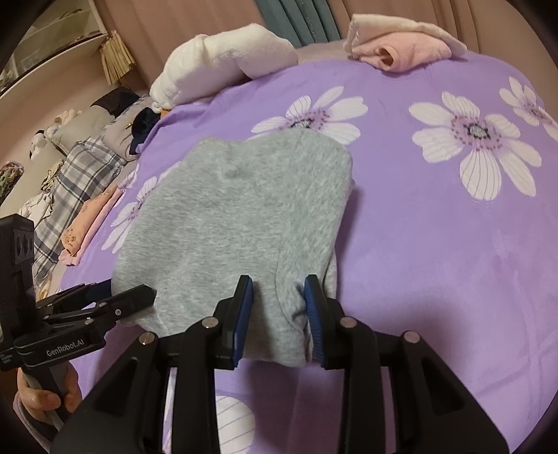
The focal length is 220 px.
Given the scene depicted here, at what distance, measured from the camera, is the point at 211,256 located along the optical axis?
0.15 meters

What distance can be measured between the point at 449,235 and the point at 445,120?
213 millimetres

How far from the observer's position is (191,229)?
0.17 metres

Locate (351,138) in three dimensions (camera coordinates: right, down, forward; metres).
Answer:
(0.094, -0.118, 0.252)

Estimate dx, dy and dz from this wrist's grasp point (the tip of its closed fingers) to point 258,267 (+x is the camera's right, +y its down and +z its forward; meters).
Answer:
(-0.015, -0.011, 0.008)

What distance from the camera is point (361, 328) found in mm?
73

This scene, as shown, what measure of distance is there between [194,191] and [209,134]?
353mm

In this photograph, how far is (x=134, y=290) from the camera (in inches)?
5.31

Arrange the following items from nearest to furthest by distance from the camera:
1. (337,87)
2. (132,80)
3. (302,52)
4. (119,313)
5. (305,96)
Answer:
(119,313), (337,87), (305,96), (302,52), (132,80)

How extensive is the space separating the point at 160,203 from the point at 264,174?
10.1cm

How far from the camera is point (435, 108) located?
229 mm

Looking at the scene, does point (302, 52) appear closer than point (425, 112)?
No

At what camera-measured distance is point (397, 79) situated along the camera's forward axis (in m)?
0.29

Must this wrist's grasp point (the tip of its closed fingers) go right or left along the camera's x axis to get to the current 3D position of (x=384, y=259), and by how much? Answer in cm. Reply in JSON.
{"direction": "right", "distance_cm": 7.0}

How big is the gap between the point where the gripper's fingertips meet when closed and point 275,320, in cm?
2.4

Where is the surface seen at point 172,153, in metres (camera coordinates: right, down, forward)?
(-0.281, -0.198, 0.487)

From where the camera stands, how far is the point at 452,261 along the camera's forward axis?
11.2cm

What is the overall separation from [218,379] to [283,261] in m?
0.10

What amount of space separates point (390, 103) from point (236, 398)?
416 mm

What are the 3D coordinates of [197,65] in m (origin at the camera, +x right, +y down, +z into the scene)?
(-0.206, -0.405, 0.390)

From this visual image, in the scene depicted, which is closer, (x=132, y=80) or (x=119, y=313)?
(x=119, y=313)

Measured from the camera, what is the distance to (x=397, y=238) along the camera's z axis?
0.14 metres

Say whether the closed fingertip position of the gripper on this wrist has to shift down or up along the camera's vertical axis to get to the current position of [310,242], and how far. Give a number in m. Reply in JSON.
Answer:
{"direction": "up", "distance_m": 0.028}

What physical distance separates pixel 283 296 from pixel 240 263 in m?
0.04

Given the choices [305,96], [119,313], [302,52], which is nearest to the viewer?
[119,313]

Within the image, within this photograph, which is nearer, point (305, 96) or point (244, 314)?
point (244, 314)

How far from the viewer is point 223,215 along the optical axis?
0.17m
